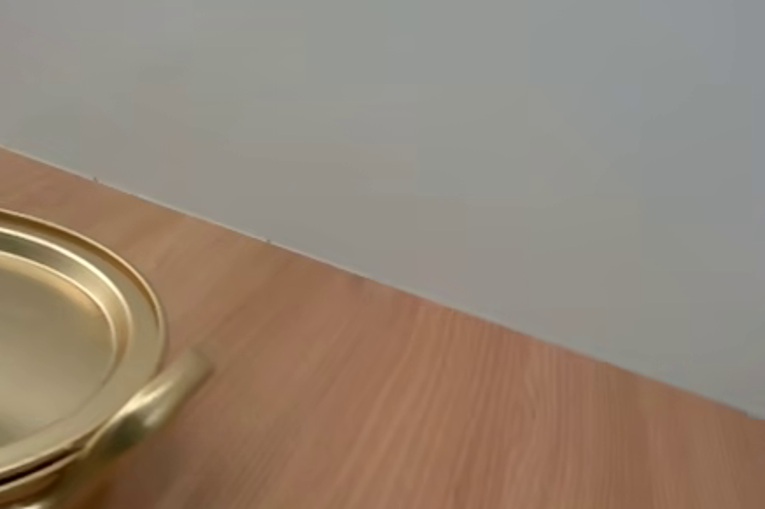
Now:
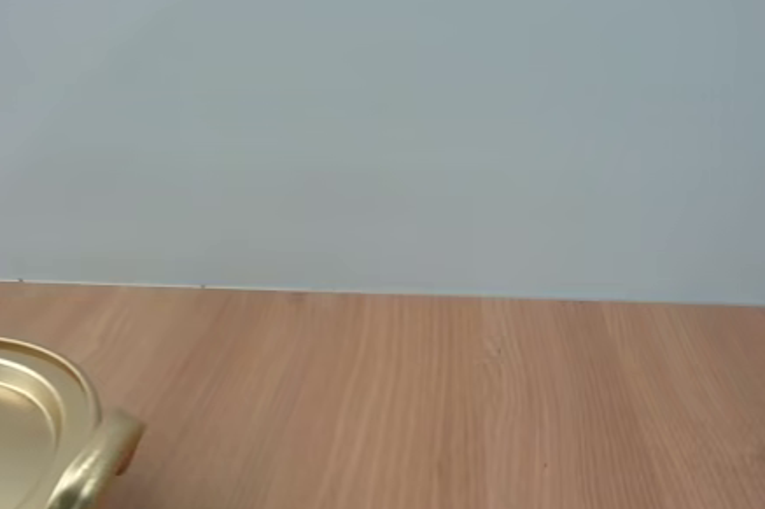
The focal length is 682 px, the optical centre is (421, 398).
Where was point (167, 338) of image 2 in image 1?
[223, 281]
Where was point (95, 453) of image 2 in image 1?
[166, 385]
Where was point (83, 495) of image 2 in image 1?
[146, 423]
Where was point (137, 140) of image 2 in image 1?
[255, 84]
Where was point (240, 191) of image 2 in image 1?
[337, 163]
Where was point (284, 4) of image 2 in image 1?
[442, 2]
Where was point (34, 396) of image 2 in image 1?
[104, 305]
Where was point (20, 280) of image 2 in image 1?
[94, 179]
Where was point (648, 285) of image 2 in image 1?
[692, 375]
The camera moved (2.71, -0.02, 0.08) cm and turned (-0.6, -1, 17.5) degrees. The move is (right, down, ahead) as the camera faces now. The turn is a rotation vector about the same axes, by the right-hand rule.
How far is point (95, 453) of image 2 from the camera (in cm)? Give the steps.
Match in image 1: (166, 385)
Lens distortion: small
Without the rotation = (166, 385) rotated by (0.6, 1, -17.5) degrees = (186, 453)
Parallax in x = 186 - 95 = 91 px
Pixels from centre = 186 - 421 = -235 px
Depth = (focal length * move right - pixels from centre * move ahead) / parallax = (682 * 2.71 - (-235) * 0.08) / 91 = (1848.22 - (-18.8)) / 91 = 1867.02 / 91 = 20.5 cm
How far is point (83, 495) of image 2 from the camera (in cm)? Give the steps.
Match in image 1: (146, 423)
Lens distortion: small
Without the rotation = (146, 423) rotated by (0.6, 1, -17.5) degrees = (179, 495)
Parallax in x = 179 - 83 = 96 px
Pixels from centre = 179 - 421 = -242 px
Depth = (focal length * move right - pixels from centre * move ahead) / parallax = (682 * 2.71 - (-242) * 0.08) / 96 = (1848.22 - (-19.36)) / 96 = 1867.58 / 96 = 19.5 cm
